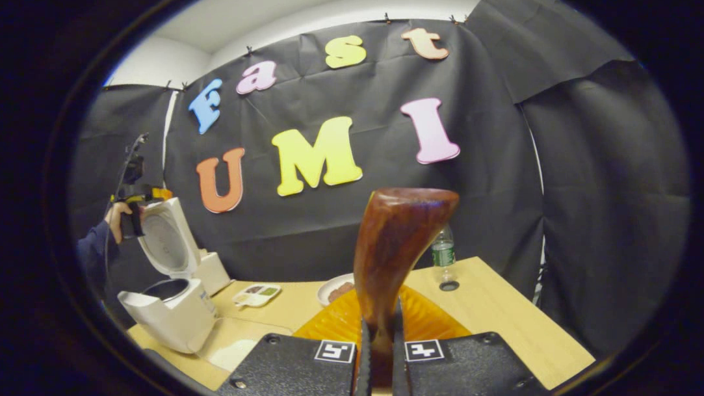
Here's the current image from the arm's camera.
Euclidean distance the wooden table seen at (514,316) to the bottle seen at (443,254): 282 mm
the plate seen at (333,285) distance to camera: 628 mm
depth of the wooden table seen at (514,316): 253 mm
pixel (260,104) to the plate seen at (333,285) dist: 926 mm
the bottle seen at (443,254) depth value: 511 mm
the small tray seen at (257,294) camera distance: 596 mm
